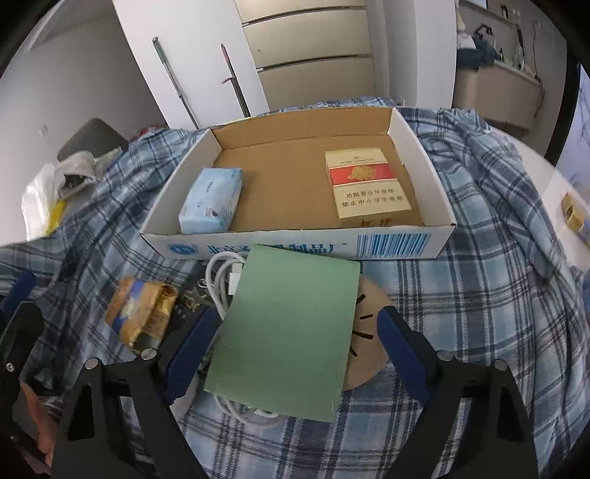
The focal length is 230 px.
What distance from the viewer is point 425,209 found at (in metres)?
0.156

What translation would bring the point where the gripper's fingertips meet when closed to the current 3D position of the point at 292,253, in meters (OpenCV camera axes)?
(-0.002, -0.032, 0.008)

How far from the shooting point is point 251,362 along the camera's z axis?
10.5 centimetres

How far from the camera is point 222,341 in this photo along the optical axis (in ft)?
0.360

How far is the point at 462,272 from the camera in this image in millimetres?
135

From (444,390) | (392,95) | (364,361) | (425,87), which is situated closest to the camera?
(444,390)

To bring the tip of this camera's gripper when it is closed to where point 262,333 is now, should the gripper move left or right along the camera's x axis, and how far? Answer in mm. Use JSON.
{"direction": "left", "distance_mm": 18}

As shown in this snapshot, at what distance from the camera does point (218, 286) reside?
13.8 centimetres

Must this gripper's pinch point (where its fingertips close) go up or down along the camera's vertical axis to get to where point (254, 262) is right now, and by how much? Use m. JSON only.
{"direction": "up", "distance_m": 0.026}

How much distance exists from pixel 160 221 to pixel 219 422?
17.6 centimetres

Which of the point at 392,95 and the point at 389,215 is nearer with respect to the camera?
the point at 389,215

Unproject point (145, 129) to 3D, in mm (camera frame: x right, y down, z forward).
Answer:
(-1983, -1554, 2241)

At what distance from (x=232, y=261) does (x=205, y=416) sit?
11.2 cm

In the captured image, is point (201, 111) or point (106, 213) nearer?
point (106, 213)

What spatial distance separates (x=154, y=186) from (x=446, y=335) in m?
0.376

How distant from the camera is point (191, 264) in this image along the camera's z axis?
0.184 metres

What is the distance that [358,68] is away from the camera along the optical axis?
29.04 inches

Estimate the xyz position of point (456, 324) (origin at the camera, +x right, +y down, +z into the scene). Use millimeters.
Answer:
(109, 53, 116)

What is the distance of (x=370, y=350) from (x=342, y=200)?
0.106 m

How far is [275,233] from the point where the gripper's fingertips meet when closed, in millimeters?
47

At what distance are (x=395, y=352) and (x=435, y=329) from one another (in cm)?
6.1

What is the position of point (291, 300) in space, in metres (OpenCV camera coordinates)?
(-0.002, 0.030, 0.122)

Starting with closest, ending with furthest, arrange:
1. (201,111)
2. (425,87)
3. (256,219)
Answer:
(256,219) → (425,87) → (201,111)

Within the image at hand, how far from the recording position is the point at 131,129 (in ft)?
7.177

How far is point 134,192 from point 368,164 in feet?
0.969

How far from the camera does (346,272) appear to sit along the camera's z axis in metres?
0.129

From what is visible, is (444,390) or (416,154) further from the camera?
(416,154)
